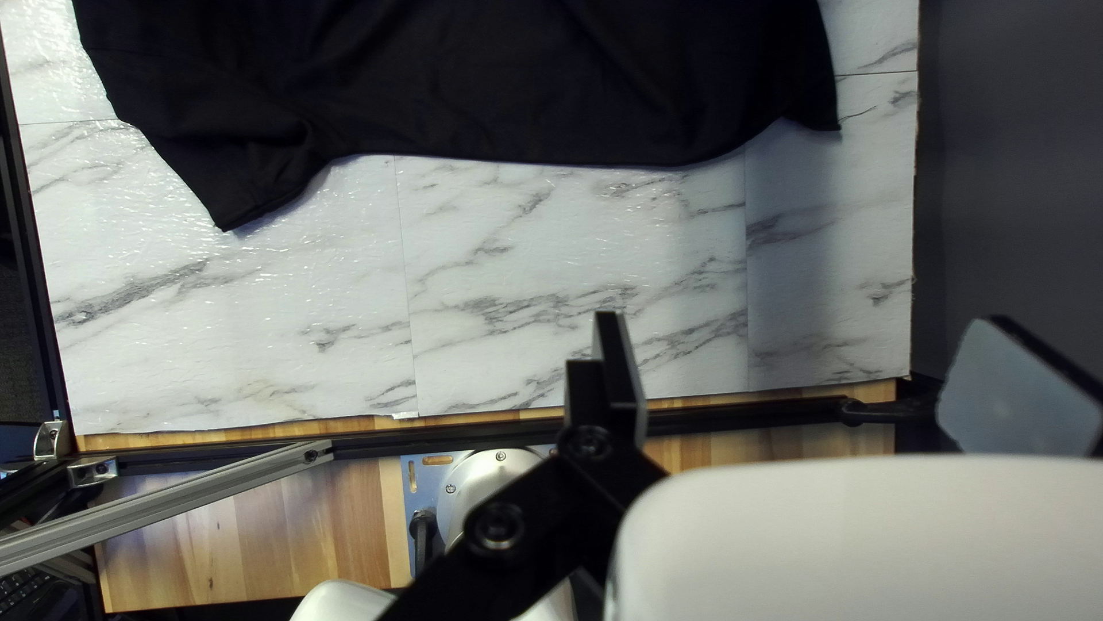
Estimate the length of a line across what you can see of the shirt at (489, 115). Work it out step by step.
Real size ≈ 60.4 cm
Edge pixels: (117, 115), (836, 115)
Size in the image = 836 − 117 = 719 px
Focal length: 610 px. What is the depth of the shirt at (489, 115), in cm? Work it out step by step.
Depth = focal length × real size ÷ size in the image = 610 × 60.4 ÷ 719 = 51.2 cm
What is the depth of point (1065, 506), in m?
0.069
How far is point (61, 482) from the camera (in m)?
0.540
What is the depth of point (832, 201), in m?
0.547
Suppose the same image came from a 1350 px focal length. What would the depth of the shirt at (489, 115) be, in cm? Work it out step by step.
Depth = focal length × real size ÷ size in the image = 1350 × 60.4 ÷ 719 = 113.4 cm
